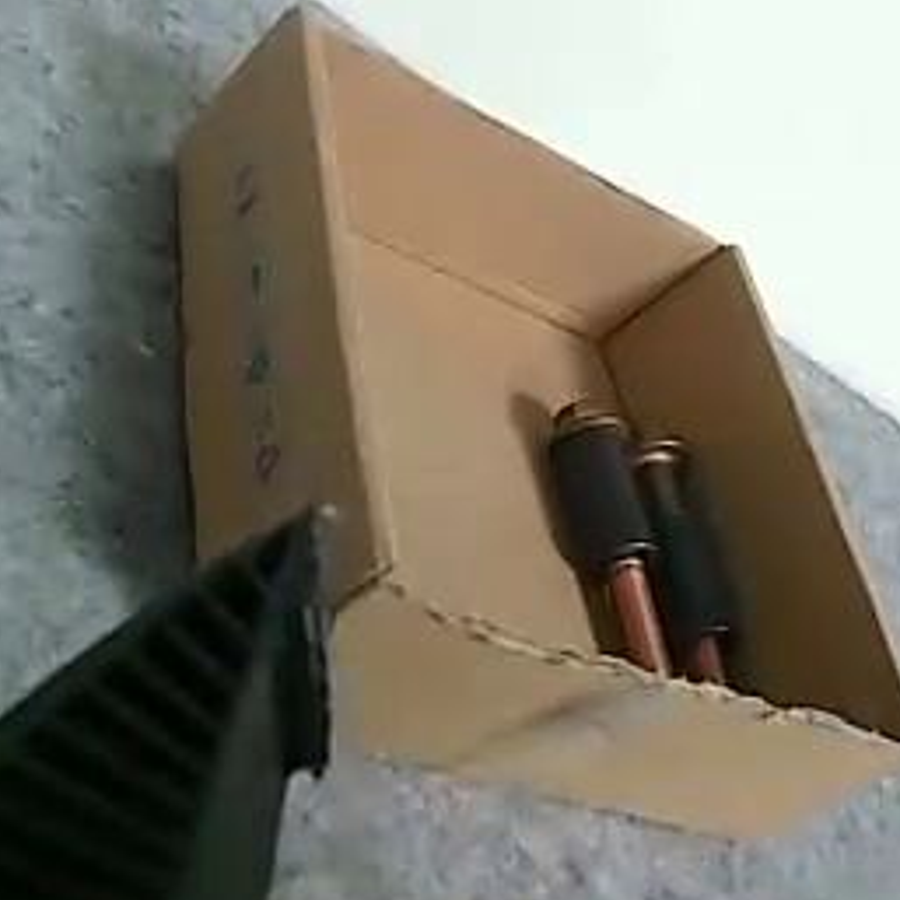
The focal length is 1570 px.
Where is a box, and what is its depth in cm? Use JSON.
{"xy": [407, 281], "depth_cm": 40.1}
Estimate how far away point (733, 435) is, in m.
0.397
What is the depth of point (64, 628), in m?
0.267
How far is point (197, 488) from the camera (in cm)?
30.2
